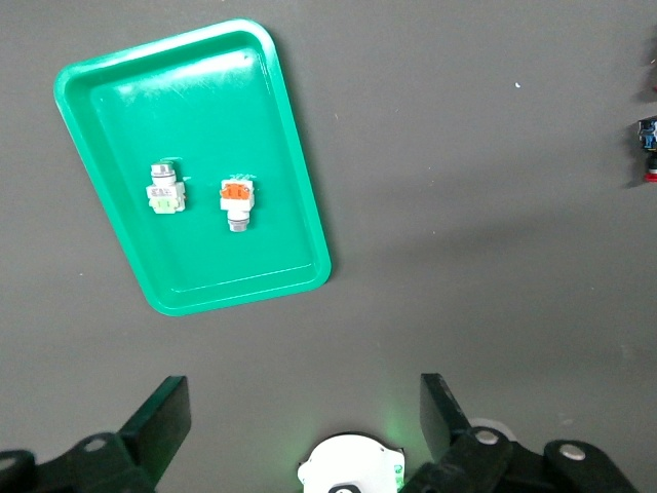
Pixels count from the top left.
Input: Not the pixel distance, the real one: how far is the spot at pixel [293, 478] from the orange-faced grey-white switch at pixel [237, 201] (millimetres)? Answer in JSON.
Output: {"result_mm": 524}
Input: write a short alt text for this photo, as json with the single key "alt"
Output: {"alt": "two small white parts, one with an orange face, in a green tray on a grey surface, with black gripper jaws below"}
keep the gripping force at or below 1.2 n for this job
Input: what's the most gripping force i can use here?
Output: 1.2 n
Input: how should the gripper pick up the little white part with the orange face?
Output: close the jaws gently on the sides of its white body and lift it straight up.
Input: does the orange-faced grey-white switch at pixel [237, 201] sit closer to the lens than the spot at pixel [565, 443] does
Answer in JSON.
Output: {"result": false}
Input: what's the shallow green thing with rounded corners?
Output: a plastic tray
